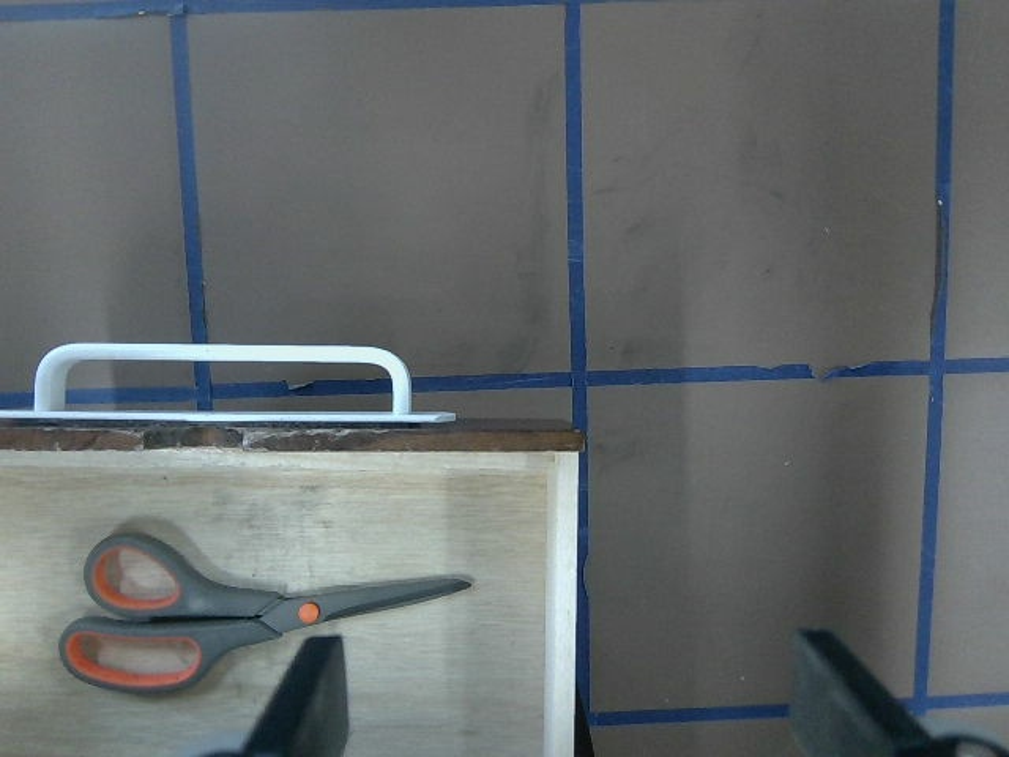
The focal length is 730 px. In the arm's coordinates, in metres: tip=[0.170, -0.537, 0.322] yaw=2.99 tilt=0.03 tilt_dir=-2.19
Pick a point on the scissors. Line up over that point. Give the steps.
Scissors: at (191, 619)
Going straight down, the gripper lands at: (527, 467)
Error right in the image ≈ -0.168 m
Error up in the image ≈ -0.070 m
Image right, in the arm's axes = (cos(yaw), sin(yaw)) = (cos(2.99), sin(2.99)) = (-0.989, 0.151)
Image up, in the arm's axes = (-sin(yaw), cos(yaw)) = (-0.151, -0.989)
Move = error right × image right + error up × image up = -0.168 × (-0.989, 0.151) + (-0.070) × (-0.151, -0.989) = (0.177, 0.044) m
Goal = tip + move = (0.170, -0.537) + (0.177, 0.044) = (0.347, -0.493) m
Distance to move = √(0.177² + 0.044²) = 0.182 m
Lined up to begin with (within 0.02 m)? 0.182 ≥ 0.02, so no
